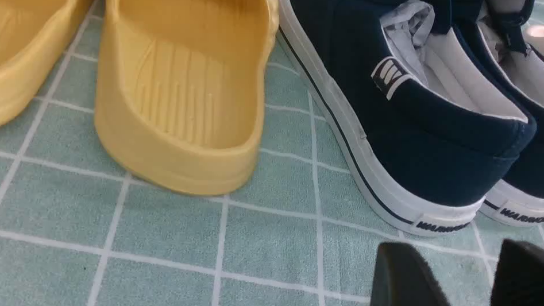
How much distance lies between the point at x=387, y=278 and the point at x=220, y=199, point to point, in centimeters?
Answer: 15.5
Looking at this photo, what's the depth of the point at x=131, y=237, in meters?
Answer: 0.221
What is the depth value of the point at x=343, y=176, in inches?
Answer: 11.3
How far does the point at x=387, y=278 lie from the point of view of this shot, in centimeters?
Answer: 10.2
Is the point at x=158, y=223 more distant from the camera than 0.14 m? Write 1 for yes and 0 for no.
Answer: 1
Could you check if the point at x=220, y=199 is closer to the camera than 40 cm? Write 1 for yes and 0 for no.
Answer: 1
